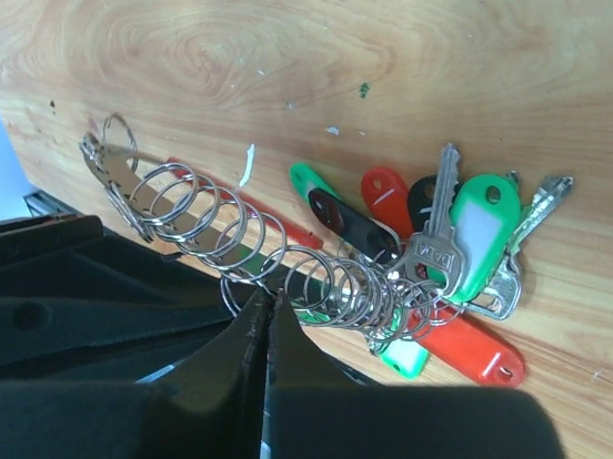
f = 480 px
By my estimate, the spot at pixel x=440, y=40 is 151 mm from the camera.
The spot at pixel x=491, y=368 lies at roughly 185 mm from the camera.
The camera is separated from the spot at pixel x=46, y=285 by 157 mm.
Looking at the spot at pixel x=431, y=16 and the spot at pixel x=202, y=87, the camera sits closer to the spot at pixel x=431, y=16.
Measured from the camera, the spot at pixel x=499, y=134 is 151 mm away.
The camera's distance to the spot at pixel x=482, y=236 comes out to 160 mm.
